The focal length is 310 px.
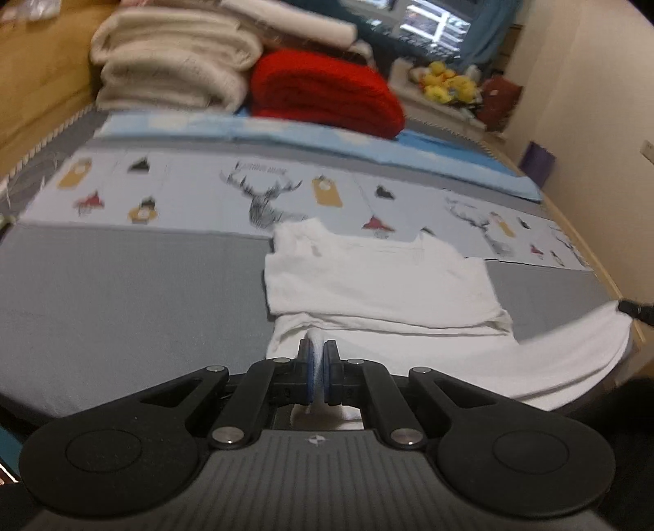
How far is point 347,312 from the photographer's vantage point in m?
0.463

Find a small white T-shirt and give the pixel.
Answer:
(380, 282)

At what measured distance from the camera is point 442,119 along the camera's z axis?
149.7 centimetres

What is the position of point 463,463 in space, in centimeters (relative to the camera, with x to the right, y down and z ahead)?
(2.9, 3.9, 4.8)

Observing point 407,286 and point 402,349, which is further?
point 407,286

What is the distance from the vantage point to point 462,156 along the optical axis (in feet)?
4.100

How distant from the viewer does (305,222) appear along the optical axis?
58.1cm

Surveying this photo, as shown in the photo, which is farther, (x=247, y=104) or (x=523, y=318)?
(x=247, y=104)

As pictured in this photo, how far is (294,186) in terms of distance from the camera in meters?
0.685

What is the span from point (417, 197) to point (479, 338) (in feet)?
1.532

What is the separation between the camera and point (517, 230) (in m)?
0.883

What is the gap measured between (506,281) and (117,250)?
2.709 ft

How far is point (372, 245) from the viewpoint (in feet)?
1.950

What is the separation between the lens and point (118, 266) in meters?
0.410

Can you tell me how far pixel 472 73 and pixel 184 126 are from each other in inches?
77.68

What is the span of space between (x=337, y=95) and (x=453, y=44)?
1837 millimetres

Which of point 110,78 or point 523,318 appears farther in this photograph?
point 110,78

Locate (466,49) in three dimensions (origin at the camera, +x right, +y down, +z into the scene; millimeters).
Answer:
(1078, -1644, 1586)
